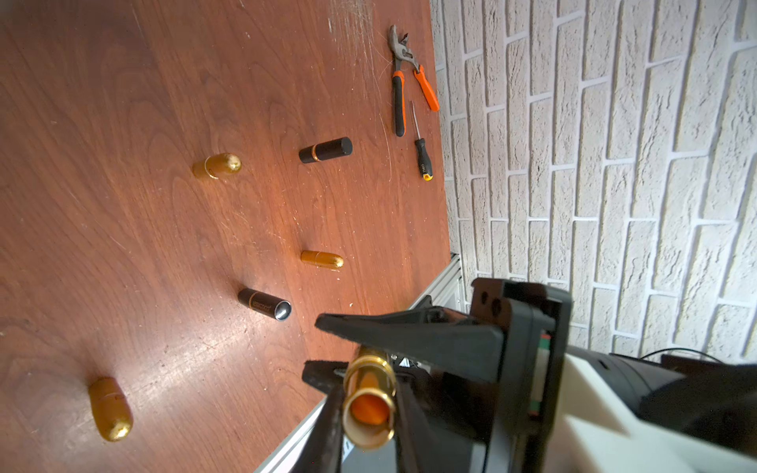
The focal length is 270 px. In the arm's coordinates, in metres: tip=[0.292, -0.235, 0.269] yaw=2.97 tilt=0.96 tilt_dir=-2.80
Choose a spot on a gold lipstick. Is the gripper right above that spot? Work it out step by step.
Gold lipstick: pixel (368, 406)
Going straight down, the gripper lands at: (167, 291)
Gap right in the picture: about -0.012 m (as if seen from straight overhead; perspective puts the point's pixel right of the landing spot)
Gap up in the picture: about 0.005 m (as if seen from straight overhead; perspective puts the point's pixel below the landing spot)
Picture right, in the arm's axes = (cos(yaw), sin(yaw)) = (cos(2.97), sin(2.97)) = (-0.985, 0.171)
Picture up, in the arm's axes = (-sin(yaw), cos(yaw)) = (-0.171, -0.985)
Move = gap right * picture right + gap up * picture up = -0.012 * (-0.985, 0.171) + 0.005 * (-0.171, -0.985) = (0.011, -0.007) m
Goal = tip + move = (0.292, -0.235) + (0.011, -0.007) = (0.303, -0.242) m
Length of the move = sqrt(0.011^2 + (-0.007)^2) = 0.013 m
Lined up (within 0.02 m)? 0.013 < 0.02, so yes
